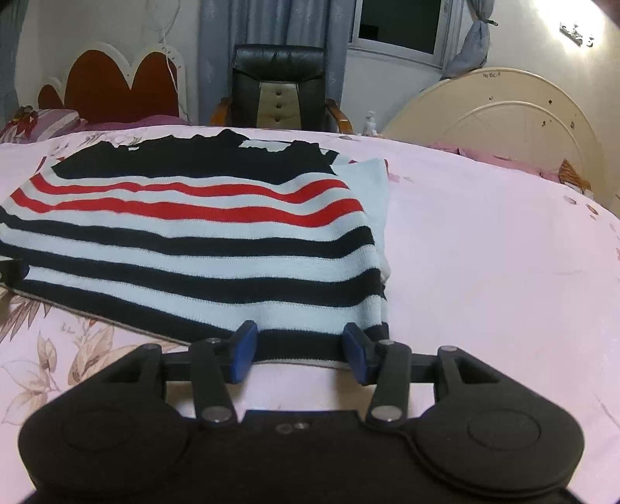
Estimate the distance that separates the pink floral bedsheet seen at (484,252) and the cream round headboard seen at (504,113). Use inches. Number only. 63.2
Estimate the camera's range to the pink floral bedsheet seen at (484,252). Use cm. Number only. 22.4
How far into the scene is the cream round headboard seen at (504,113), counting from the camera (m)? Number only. 1.168
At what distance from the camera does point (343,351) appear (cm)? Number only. 15.0
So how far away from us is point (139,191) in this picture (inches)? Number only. 8.9
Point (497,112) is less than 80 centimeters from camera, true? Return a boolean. False
